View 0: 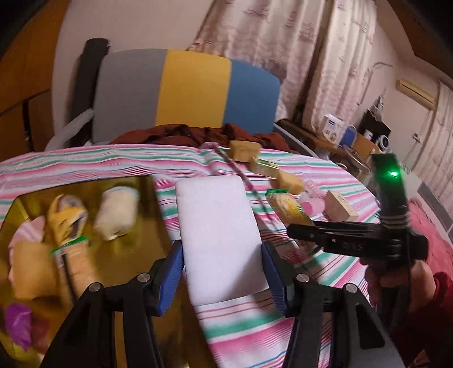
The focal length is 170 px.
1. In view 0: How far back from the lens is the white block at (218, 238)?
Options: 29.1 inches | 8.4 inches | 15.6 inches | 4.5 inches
4.5 inches
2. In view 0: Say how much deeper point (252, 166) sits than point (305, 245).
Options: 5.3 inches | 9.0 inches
9.0 inches
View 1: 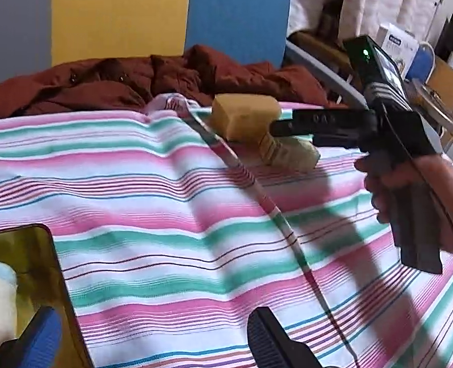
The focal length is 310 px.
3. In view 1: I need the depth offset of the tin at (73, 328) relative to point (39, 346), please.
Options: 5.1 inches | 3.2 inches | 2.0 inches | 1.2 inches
2.0 inches
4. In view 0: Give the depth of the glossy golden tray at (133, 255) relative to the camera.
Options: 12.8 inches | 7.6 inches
7.6 inches
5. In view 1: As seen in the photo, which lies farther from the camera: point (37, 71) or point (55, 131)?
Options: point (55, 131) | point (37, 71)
point (37, 71)
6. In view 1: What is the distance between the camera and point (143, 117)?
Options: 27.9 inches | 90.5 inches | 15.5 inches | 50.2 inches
15.5 inches
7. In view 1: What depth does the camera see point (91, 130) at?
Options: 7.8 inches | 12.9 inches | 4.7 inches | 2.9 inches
12.9 inches
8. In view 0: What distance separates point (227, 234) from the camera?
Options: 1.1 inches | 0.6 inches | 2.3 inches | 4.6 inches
4.6 inches
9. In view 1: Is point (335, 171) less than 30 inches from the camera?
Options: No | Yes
Yes
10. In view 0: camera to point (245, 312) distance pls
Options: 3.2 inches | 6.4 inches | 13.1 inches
6.4 inches
